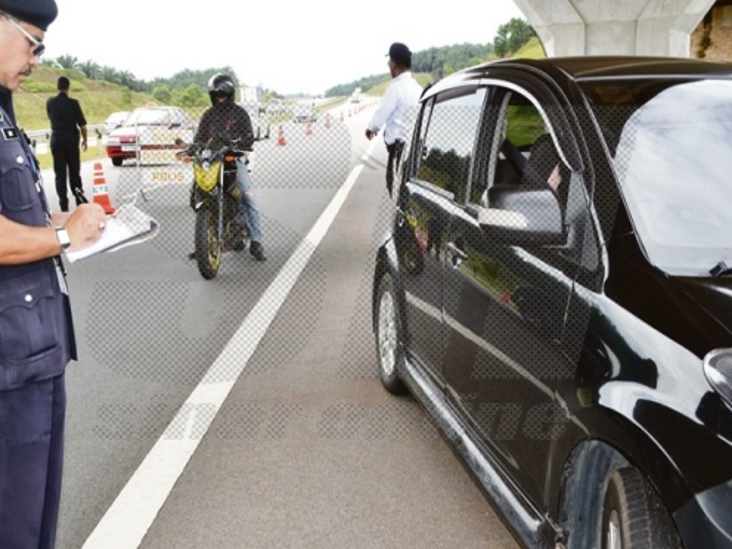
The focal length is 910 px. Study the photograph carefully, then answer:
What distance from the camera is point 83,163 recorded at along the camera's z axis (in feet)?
89.2

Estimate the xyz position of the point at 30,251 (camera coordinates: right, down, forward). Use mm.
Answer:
(-903, -62, 2422)

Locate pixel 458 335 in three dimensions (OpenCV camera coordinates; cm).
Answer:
(38, 25, 380)

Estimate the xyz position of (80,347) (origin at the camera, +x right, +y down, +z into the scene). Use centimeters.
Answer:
(-212, 54, 669)

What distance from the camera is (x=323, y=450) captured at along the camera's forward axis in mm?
4594

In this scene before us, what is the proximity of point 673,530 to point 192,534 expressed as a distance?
79.7 inches

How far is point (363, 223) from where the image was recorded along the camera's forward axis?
1304cm

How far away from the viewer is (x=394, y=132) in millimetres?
10411

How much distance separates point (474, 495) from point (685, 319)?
1.88 m

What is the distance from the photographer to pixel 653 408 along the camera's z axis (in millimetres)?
2339

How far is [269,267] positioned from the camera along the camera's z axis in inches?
375

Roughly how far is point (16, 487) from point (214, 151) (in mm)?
6597

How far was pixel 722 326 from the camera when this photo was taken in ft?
7.60

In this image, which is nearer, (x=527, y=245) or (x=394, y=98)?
(x=527, y=245)

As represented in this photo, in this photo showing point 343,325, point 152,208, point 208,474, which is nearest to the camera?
point 208,474

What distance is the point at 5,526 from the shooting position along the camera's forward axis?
2620 millimetres

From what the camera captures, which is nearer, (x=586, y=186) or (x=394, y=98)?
(x=586, y=186)

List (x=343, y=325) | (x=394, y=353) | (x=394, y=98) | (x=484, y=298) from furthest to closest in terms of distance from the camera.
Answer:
1. (x=394, y=98)
2. (x=343, y=325)
3. (x=394, y=353)
4. (x=484, y=298)

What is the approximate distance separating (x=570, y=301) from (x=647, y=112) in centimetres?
81

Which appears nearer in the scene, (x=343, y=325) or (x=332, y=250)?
(x=343, y=325)

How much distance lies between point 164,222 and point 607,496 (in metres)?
11.6

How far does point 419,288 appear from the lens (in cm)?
448

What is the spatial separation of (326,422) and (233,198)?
4.87 metres
